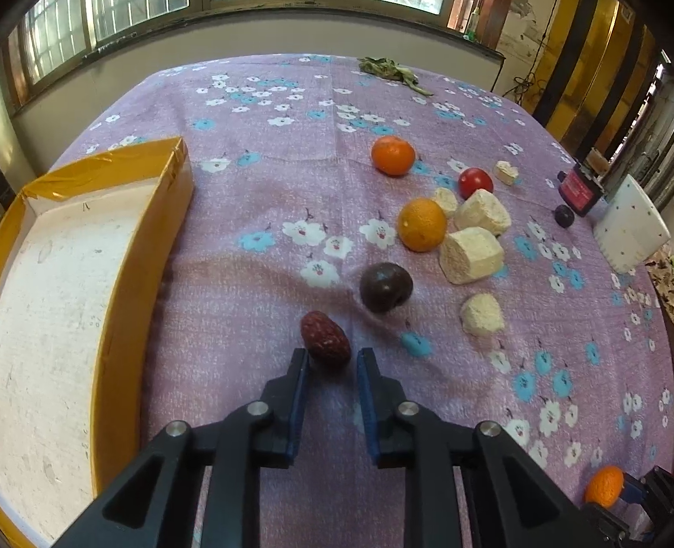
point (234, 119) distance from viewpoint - 24.5 cm
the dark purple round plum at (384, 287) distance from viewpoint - 13.2 cm
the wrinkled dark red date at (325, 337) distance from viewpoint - 11.8 cm
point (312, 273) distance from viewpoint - 14.5 cm
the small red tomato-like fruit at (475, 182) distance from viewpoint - 19.1 cm
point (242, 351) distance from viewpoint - 12.4 cm
